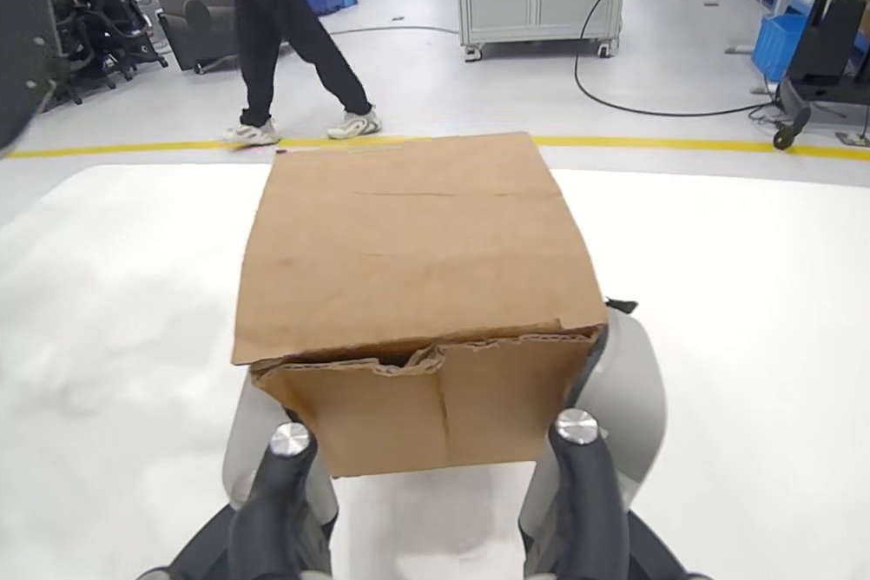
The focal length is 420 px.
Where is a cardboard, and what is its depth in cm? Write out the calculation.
Position in the image: (422, 306)
Endpoints: (236, 322), (598, 288)
Apparent span = √((598 − 236)² + (322 − 288)²) = 364 px
Physical span ≈ 8.3 cm
Depth = focal length × physical span ÷ apparent span = 420 × 8.3 ÷ 364 = 9.6 cm
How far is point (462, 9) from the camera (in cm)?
256.8
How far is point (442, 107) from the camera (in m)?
2.278
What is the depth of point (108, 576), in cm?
18.0
